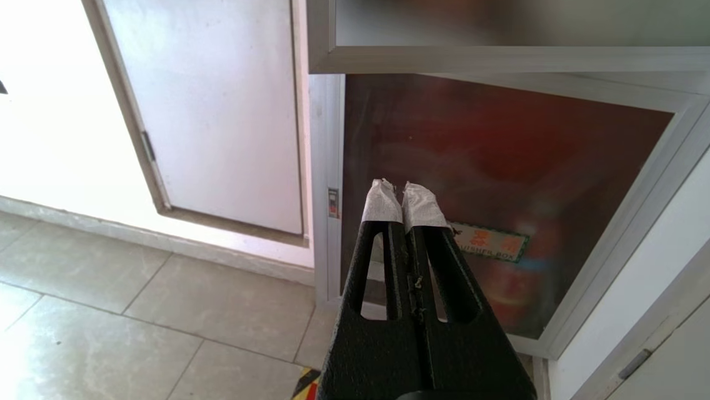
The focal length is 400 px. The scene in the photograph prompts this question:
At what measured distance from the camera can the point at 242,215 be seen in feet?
4.42

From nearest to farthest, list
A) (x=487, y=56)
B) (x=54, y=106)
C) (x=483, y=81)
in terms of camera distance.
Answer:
(x=487, y=56) → (x=483, y=81) → (x=54, y=106)

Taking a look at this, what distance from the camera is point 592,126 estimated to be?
0.65 meters

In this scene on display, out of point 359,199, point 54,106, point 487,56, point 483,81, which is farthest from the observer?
point 54,106

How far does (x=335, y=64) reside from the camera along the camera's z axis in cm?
48.3

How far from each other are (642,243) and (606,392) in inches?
12.19

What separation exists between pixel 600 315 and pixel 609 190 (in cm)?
28.0

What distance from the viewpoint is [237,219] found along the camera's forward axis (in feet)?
4.48

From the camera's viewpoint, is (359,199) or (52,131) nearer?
(359,199)

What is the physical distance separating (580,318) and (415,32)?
2.430 feet

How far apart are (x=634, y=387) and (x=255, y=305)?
1055 mm

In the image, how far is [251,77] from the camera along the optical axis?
1.03 meters

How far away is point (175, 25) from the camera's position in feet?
3.28

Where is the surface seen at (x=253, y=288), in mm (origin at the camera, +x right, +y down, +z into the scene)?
(-350, 306, 1388)

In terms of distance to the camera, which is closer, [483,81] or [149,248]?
[483,81]

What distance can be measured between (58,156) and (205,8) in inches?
32.17

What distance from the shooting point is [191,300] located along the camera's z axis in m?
1.34

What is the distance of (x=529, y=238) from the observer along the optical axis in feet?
2.68

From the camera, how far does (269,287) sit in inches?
54.95

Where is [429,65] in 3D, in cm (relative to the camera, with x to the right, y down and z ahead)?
(9.3, -16.7, 50.3)

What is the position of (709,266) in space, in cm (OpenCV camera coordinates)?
(50.4, 9.5, 55.0)

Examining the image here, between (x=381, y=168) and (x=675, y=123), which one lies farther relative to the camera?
(x=381, y=168)

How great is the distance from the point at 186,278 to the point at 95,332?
304 mm
